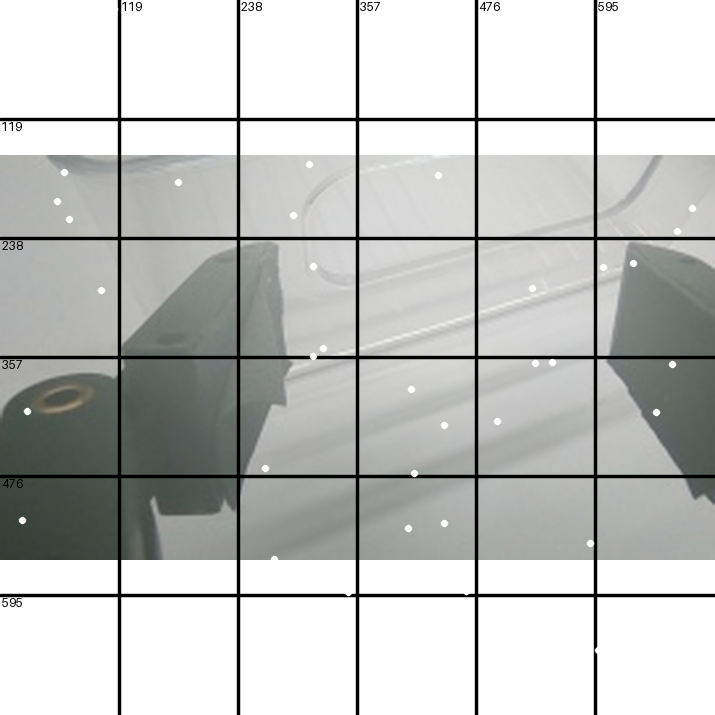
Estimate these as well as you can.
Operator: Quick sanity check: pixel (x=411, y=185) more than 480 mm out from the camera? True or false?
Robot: false
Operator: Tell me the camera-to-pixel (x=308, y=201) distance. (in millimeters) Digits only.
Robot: 101
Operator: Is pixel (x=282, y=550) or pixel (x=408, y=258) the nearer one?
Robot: pixel (x=282, y=550)
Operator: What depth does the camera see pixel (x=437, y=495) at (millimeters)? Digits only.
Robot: 144
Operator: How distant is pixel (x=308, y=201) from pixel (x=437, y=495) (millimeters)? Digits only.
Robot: 81
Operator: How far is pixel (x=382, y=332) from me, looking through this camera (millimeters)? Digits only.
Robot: 166
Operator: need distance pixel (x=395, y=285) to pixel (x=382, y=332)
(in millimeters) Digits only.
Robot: 18
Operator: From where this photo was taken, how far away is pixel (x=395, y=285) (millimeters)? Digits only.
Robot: 175
